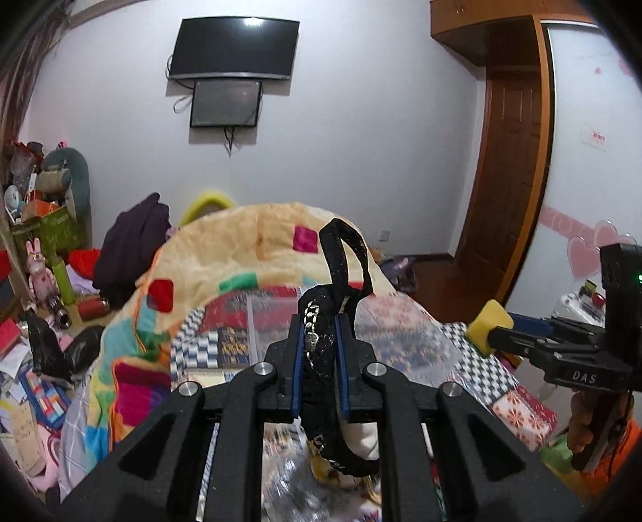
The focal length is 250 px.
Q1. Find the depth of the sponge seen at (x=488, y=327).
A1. ~16.4 centimeters

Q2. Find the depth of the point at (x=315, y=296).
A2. ~12.7 centimeters

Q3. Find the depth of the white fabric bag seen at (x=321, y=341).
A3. ~10.8 centimeters

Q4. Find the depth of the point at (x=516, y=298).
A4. ~104.5 centimeters

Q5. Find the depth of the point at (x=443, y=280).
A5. ~193.2 centimeters

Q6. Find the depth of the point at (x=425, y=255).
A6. ~221.2 centimeters

